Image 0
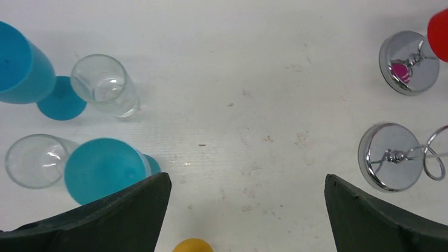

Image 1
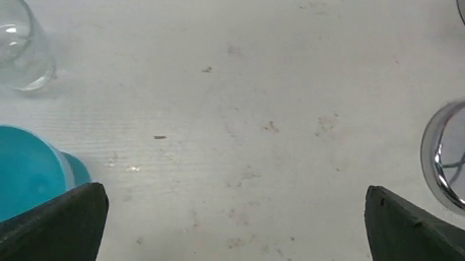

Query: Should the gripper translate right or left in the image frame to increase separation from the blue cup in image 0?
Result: Right.
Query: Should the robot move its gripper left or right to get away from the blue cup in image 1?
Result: Right.
